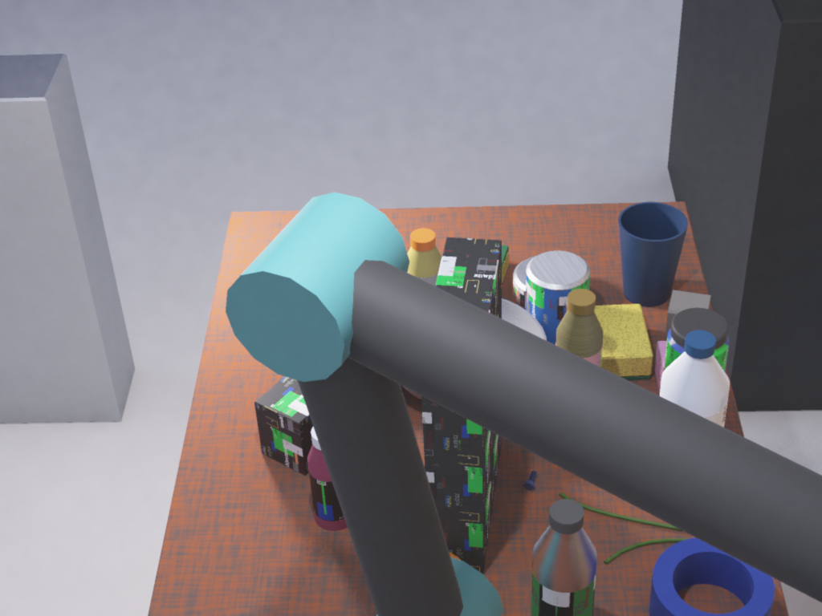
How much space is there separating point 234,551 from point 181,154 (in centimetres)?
210.7

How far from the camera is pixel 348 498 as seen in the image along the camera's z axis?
1.065 m

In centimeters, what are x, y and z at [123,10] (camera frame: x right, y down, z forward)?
(-84.4, -87.2, 402.8)

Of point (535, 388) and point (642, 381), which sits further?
point (642, 381)

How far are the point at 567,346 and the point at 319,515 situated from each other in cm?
32.3

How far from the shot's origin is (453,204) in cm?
317.6

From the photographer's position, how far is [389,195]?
3217mm

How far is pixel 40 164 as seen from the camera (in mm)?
2276

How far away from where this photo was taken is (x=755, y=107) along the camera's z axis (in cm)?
228.2

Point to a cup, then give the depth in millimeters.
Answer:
(650, 257), 1649 millimeters

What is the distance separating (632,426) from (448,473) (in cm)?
43.5

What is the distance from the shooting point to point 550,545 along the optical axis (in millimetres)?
1210

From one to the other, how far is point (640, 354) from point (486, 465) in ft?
1.062

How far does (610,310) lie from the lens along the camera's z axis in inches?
64.82

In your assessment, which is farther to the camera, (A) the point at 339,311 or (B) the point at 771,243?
(B) the point at 771,243

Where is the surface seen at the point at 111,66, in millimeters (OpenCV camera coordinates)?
(-822, -664, 3765)

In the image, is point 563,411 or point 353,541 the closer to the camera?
point 563,411

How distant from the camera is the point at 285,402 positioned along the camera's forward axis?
1.480m
